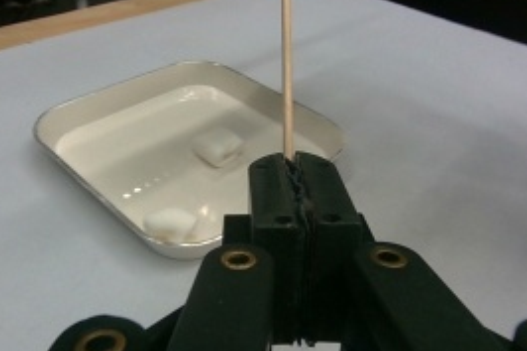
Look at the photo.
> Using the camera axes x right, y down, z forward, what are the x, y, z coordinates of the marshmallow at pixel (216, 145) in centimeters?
(-1.7, -1.8, 26.0)
